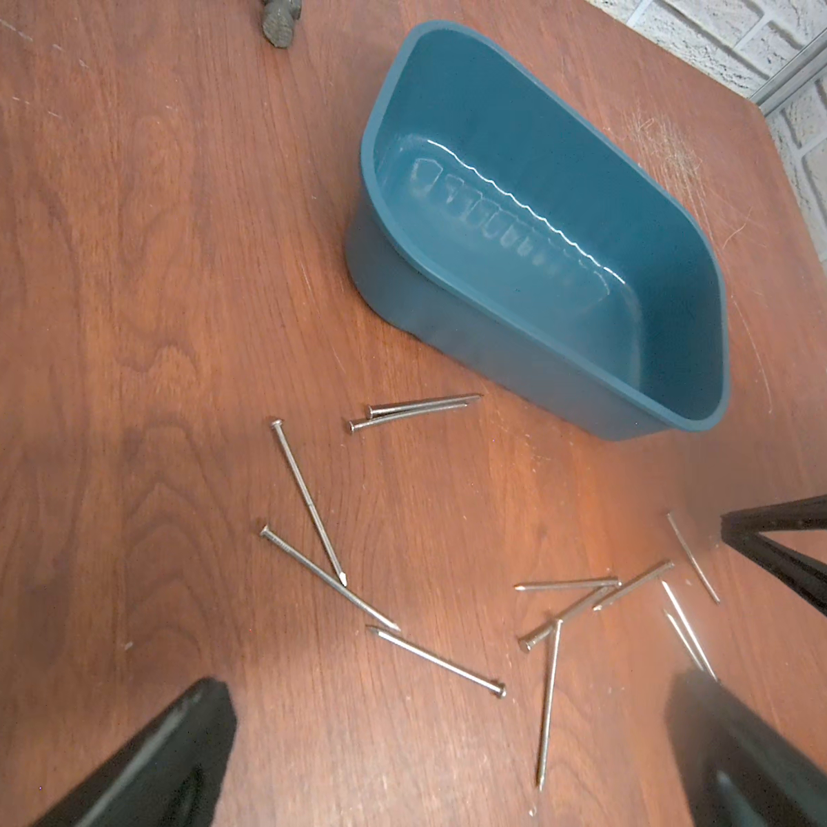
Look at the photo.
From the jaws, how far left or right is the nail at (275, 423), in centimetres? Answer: 8.2 centimeters left
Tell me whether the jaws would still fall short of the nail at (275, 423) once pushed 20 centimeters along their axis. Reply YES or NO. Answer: NO
